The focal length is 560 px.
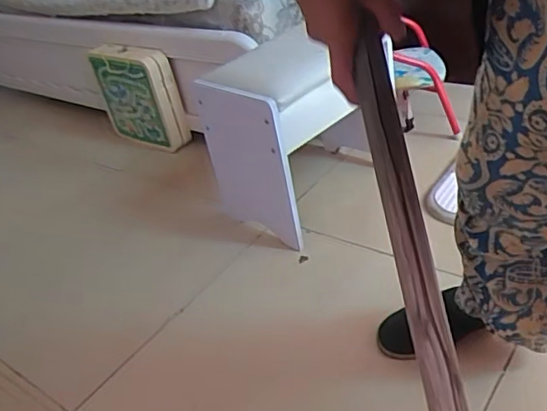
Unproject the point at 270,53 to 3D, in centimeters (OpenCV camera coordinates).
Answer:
(-0.6, -38.8, 143.2)

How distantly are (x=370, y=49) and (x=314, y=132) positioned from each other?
2.290 feet

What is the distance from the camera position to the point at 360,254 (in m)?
1.274

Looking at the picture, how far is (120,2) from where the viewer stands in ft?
5.186

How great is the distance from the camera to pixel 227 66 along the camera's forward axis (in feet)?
4.771

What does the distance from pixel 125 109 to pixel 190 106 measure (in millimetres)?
197

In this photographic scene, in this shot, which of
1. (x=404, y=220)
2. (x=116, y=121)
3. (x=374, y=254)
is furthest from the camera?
(x=116, y=121)

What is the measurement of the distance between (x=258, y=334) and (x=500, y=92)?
731 mm

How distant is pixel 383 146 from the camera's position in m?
0.418

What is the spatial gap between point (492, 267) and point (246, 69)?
86.3 cm

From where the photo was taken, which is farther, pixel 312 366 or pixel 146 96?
pixel 146 96

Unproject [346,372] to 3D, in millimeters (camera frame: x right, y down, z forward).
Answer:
(143, 327, 1098)

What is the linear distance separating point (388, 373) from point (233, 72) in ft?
2.715

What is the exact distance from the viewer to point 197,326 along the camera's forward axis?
1107 mm

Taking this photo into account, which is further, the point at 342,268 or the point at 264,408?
the point at 342,268

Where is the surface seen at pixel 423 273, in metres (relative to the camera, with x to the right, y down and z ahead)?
(0.107, 0.048, 0.396)

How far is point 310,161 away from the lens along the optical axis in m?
1.472

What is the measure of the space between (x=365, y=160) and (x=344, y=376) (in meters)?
0.647

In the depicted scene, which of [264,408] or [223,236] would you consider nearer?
[264,408]

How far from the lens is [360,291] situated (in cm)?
121.0

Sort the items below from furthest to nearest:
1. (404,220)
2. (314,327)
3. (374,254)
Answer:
1. (374,254)
2. (314,327)
3. (404,220)

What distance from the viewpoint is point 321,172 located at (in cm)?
145.2

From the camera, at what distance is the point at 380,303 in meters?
1.211
